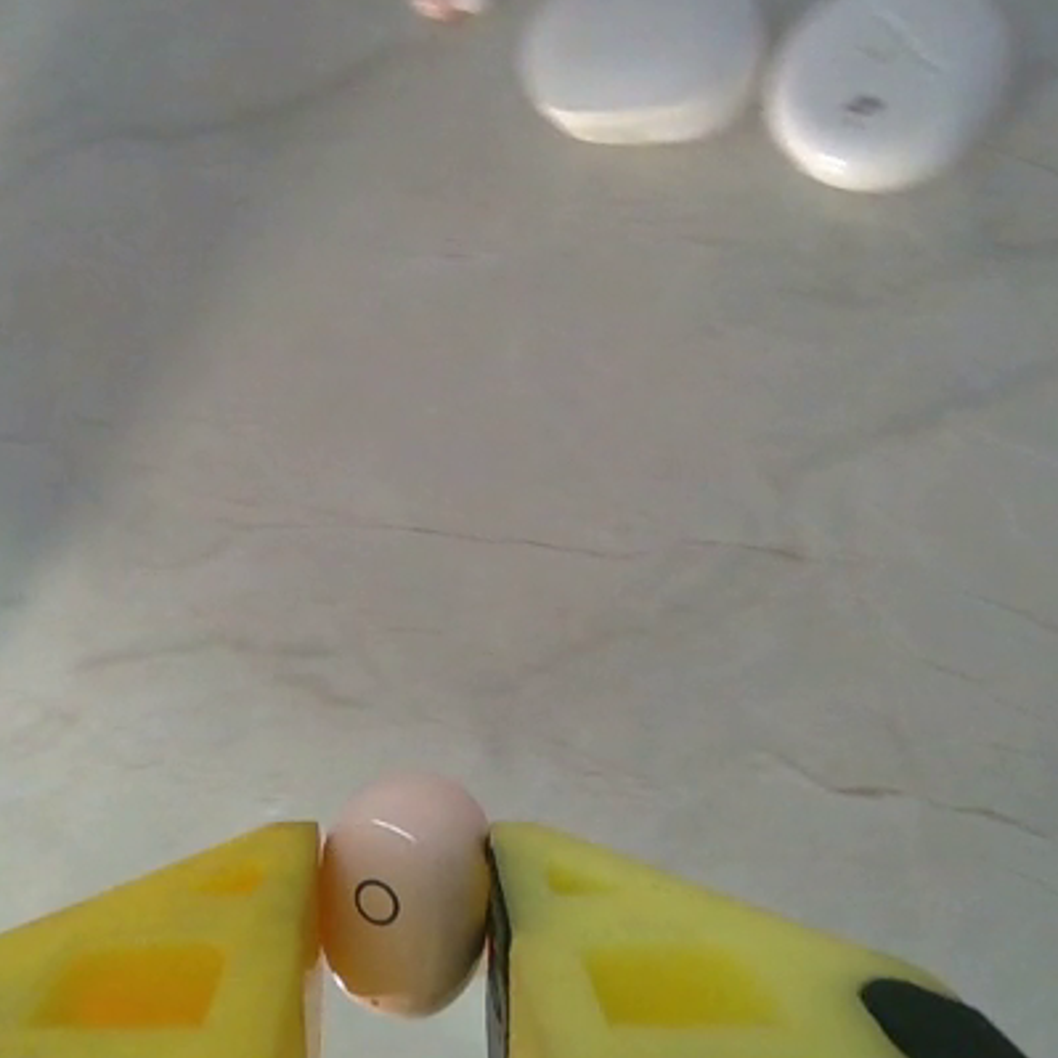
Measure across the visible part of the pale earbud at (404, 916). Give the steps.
Real size ~ 1.9 cm
Endpoints: (404, 775), (404, 1016)
Apparent size = 1016 - 775 = 241 px
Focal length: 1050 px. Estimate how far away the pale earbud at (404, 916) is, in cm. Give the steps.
Depth = focal length * real size / apparent size = 1050 * 1.9 / 241 = 8.3 cm
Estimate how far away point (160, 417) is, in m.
0.353
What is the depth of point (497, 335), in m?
0.291
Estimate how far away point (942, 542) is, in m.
0.225
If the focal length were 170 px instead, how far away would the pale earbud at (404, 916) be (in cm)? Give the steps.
Depth = focal length * real size / apparent size = 170 * 1.9 / 241 = 1.3 cm
